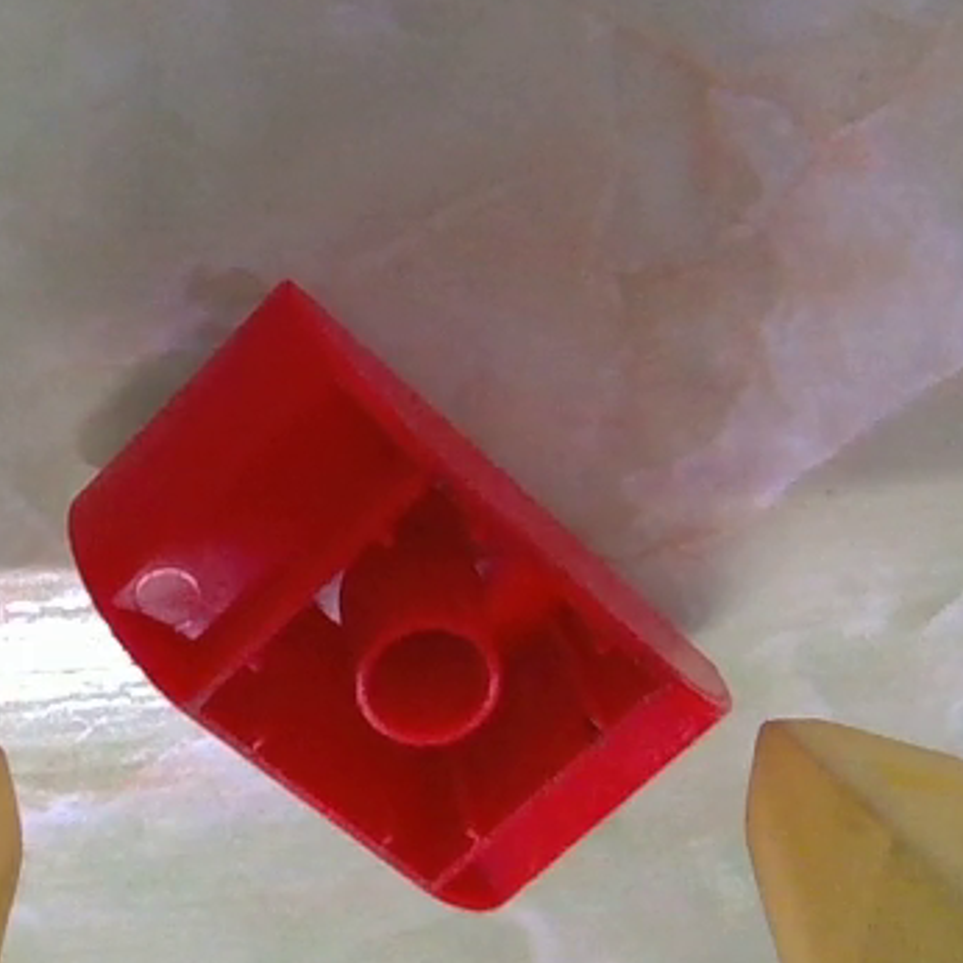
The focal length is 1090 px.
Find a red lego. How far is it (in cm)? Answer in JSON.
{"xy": [318, 571], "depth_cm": 9.4}
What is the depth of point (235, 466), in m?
0.096
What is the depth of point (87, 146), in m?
0.102
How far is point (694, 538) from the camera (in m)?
0.118
